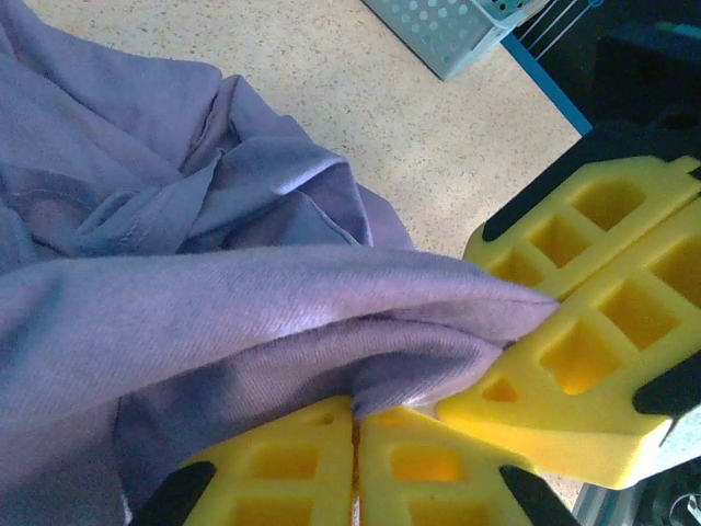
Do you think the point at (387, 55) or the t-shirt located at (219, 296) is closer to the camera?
the t-shirt located at (219, 296)
